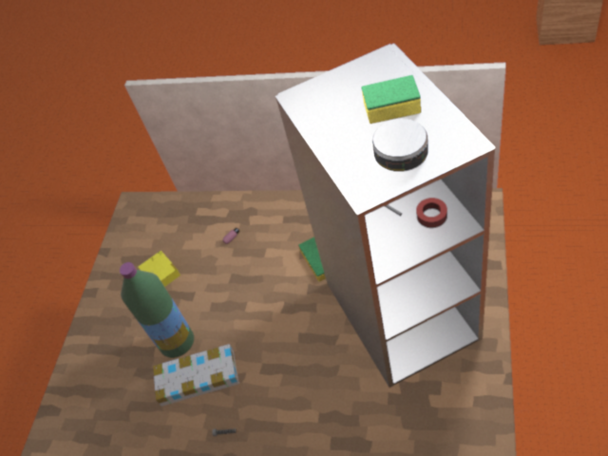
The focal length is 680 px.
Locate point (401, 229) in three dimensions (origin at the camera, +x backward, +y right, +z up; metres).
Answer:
(-1.193, 0.172, -0.002)

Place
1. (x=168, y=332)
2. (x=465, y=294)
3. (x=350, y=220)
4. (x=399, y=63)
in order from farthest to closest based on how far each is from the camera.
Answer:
(x=168, y=332) → (x=465, y=294) → (x=399, y=63) → (x=350, y=220)

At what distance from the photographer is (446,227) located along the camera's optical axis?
1178 millimetres

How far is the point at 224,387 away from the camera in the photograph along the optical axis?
1.512m

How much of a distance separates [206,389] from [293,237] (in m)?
0.452

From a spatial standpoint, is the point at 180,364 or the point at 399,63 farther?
the point at 180,364

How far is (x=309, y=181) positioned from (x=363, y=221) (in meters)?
0.260

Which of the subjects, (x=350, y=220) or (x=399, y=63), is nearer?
(x=350, y=220)

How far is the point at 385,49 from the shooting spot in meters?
1.192

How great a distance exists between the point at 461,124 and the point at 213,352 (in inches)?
31.35

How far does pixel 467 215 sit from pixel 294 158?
33.3 cm

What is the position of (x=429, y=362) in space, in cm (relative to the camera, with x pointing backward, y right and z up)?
(-145.3, 27.1, -28.9)

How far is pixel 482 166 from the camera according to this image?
3.451 ft

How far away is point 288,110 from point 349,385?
2.110 ft

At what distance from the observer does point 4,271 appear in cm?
273.6

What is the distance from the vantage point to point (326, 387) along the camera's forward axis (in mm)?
1474

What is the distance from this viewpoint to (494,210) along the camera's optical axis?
5.514 feet

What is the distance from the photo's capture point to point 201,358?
1.531m

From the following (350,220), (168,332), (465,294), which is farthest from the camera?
(168,332)

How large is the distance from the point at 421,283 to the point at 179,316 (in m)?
0.549

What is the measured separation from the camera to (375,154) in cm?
101.1

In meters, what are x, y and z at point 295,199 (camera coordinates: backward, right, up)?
(-1.819, -0.022, 0.078)

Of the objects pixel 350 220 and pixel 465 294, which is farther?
pixel 465 294
